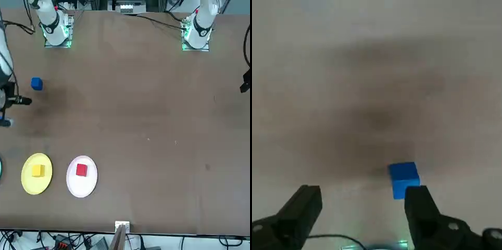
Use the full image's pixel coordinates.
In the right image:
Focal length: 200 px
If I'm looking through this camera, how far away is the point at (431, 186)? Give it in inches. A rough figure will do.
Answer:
17 inches
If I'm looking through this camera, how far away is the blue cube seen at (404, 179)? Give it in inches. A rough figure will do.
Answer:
14 inches
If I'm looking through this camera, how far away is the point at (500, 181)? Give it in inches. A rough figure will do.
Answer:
17 inches
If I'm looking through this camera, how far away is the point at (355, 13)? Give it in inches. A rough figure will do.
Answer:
11 inches
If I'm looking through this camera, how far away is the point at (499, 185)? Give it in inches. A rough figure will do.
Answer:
17 inches
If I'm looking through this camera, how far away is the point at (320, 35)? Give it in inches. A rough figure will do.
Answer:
11 inches
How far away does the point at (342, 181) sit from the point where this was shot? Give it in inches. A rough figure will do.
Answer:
16 inches
